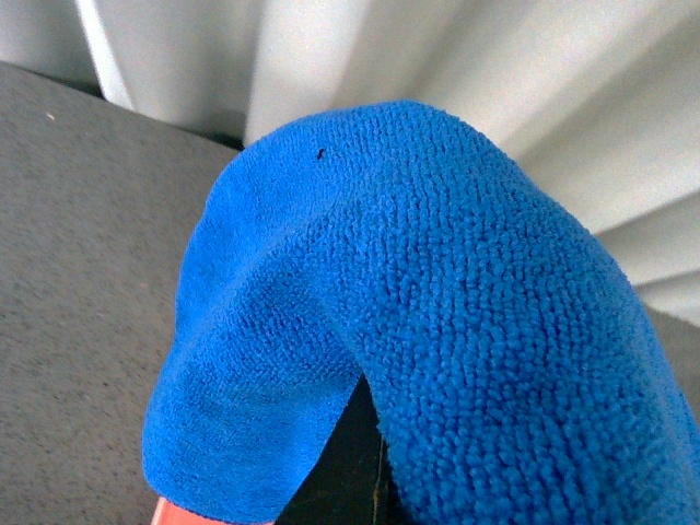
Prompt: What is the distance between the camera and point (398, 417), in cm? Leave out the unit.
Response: 6.6

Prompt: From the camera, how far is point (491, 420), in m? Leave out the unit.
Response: 0.061

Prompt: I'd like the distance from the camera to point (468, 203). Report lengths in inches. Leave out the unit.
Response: 3.0

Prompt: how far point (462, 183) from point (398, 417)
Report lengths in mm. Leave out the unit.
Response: 43

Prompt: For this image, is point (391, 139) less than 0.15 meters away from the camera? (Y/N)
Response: Y

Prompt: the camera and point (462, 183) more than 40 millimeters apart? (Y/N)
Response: Y

